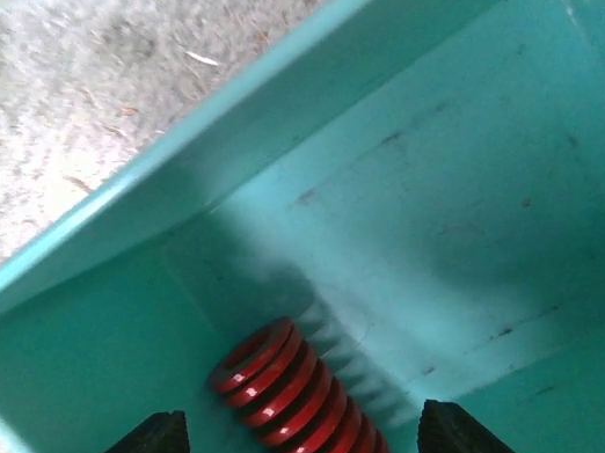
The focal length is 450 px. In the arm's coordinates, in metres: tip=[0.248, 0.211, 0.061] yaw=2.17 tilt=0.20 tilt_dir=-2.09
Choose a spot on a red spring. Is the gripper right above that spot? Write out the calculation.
Red spring: pixel (285, 394)
Going straight down, the gripper lands at: (304, 374)
Gap right in the picture ≈ -0.004 m
Gap up in the picture ≈ -0.003 m
Picture right, in the arm's axes = (cos(yaw), sin(yaw)) = (cos(2.17), sin(2.17)) = (-0.564, 0.826)
Picture up, in the arm's axes = (-sin(yaw), cos(yaw)) = (-0.826, -0.564)
Move = gap right × picture right + gap up × picture up = -0.004 × (-0.564, 0.826) + (-0.003) × (-0.826, -0.564) = (0.005, -0.002) m
New position = tip + move = (0.248, 0.211) + (0.005, -0.002) = (0.253, 0.209) m
Length of the move = √(0.005² + (-0.002)²) = 0.005 m
Lined up (within 0.02 m)? 0.005 < 0.02, so yes
